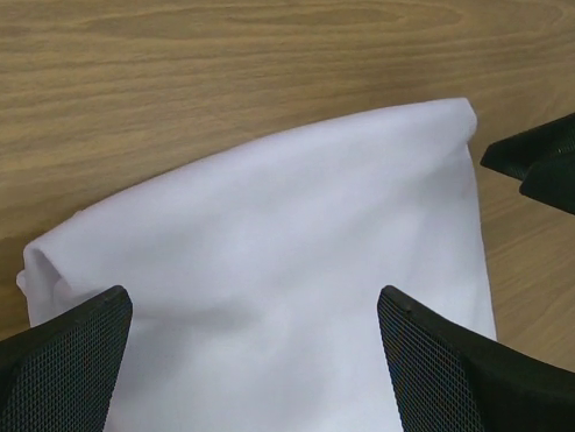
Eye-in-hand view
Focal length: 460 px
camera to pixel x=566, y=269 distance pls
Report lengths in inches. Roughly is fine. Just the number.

16

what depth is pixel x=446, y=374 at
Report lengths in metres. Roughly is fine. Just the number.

0.09

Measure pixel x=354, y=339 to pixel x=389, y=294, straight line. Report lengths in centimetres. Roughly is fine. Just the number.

9

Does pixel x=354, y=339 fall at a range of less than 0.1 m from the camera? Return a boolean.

false

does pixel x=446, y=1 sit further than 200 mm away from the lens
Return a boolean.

true

